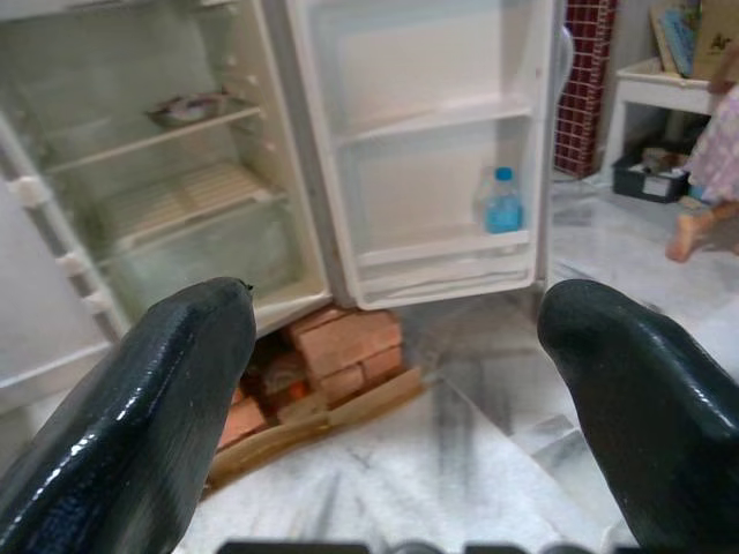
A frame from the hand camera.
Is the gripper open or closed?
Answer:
Wide open
Next, the distance between the spot at 407,358 and the dark dish near 191,109. I need it in cm.
Answer:
About 72.4 cm.
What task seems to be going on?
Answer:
Possibly putting something in or taking something out of a fridge
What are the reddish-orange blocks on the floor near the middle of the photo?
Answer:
They look like bricks.
